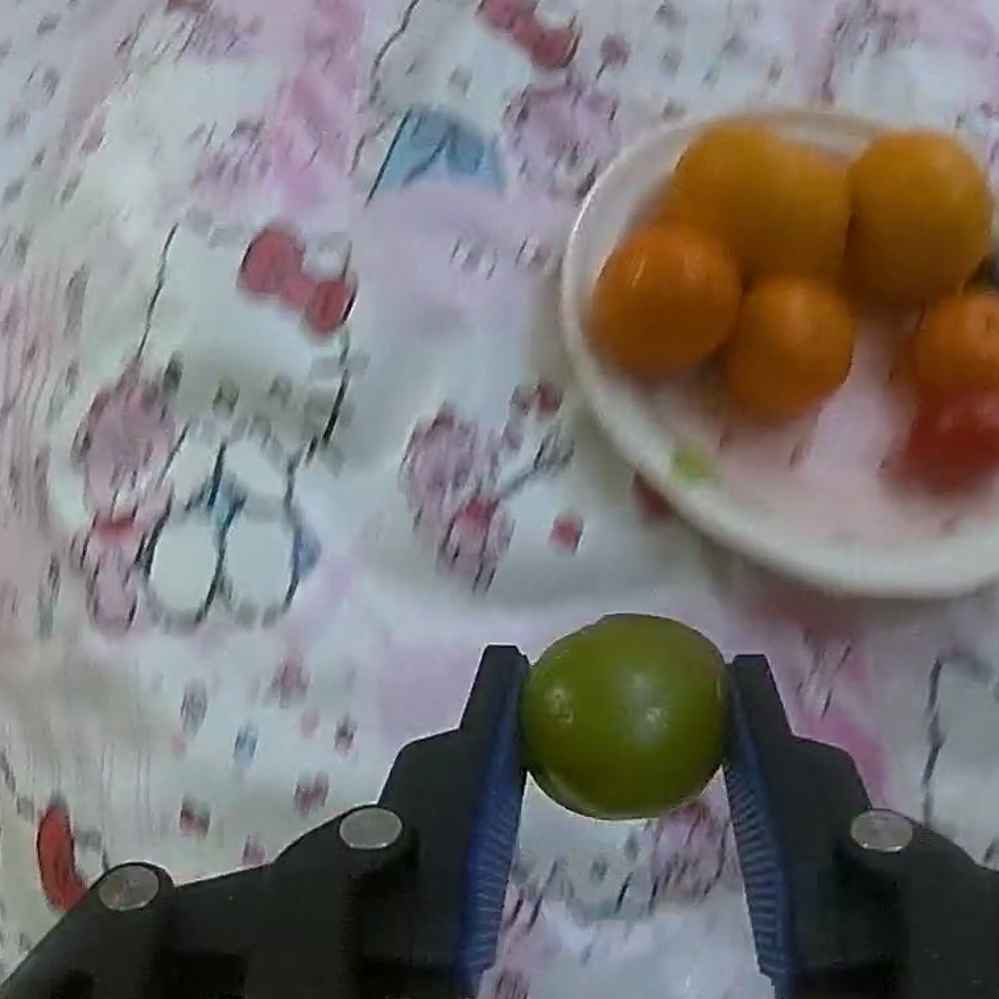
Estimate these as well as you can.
Is the white plate seen at (803, 496) down or up from the round green fruit seen at (627, 698) as it appears in the image?
up

To get to the round green fruit seen at (627, 698) in this view, which way must the small red tomato seen at (964, 437) slide, left or right?
left

Toward the small red tomato seen at (964, 437): must the white plate seen at (803, 496) shift left or right in the frame?
right

hey, quick one: if someone slid the small red tomato seen at (964, 437) over to the round green fruit seen at (627, 698), would it be getting closer to the camera or farther from it?
closer

Would you say the white plate seen at (803, 496) is closer to the viewer than the round green fruit seen at (627, 698), or farther from the viewer?
farther

Given the round green fruit seen at (627, 698), is the small red tomato seen at (964, 437) down or up from it in the picture?
up

